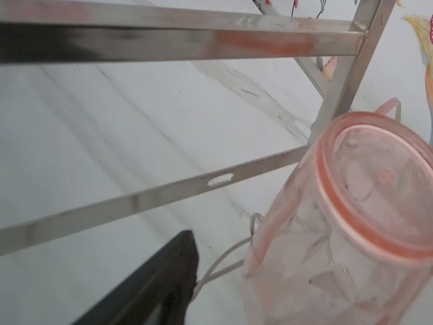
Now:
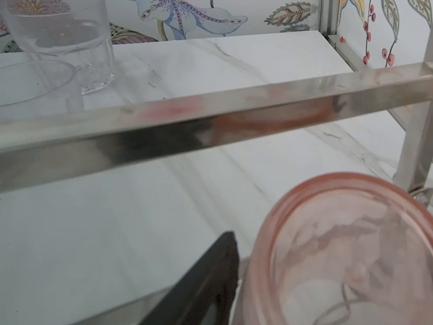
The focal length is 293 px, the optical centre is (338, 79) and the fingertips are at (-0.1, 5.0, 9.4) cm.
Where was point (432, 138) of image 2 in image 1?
[346, 103]
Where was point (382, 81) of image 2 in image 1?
[313, 29]
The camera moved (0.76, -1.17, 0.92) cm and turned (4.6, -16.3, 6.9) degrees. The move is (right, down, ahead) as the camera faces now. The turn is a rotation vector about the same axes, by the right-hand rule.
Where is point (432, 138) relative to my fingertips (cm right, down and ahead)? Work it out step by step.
Match in image 1: (346, 103)
Lens distortion: small, but non-square pixels can throw off triangulation
Depth by eye: about 14.1 cm
Right of the camera: about 4.6 cm
Down from the camera: about 2.7 cm
Offset = (right, down, depth) - fingertips = (4.6, 2.7, 14.1) - (-0.1, 5.0, 9.4) = (4.7, -2.3, 4.7) cm
Between the fingers? no
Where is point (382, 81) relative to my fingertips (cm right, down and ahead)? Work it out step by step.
Match in image 1: (313, 29)
Lens distortion: small, but non-square pixels can throw off triangulation
Depth by eye: about 11.3 cm
Right of the camera = (x - centre x) * depth / focal length = (382 - 338) * 11.3 / 293 = 1.7 cm
Down from the camera = (y - centre y) * depth / focal length = (81 - 79) * 11.3 / 293 = 0.1 cm
Offset = (right, down, depth) - fingertips = (1.7, 0.1, 11.3) - (-0.1, 5.0, 9.4) = (1.8, -4.9, 1.9) cm
Between the fingers? no
